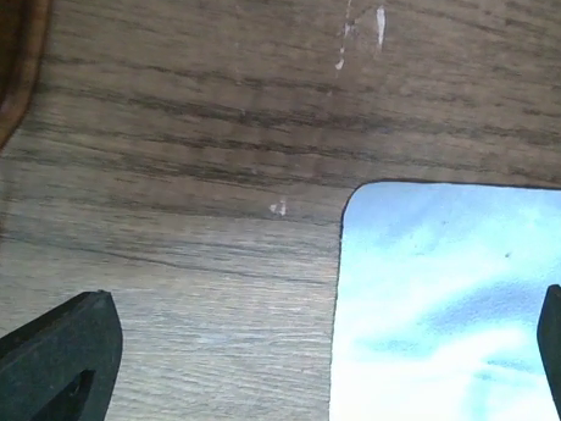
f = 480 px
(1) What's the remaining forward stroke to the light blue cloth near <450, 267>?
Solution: About 56 millimeters, forward only.
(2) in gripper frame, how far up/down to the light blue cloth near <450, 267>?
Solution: Move the gripper 33 millimeters down.
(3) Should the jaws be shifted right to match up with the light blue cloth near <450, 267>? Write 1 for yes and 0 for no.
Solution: 1
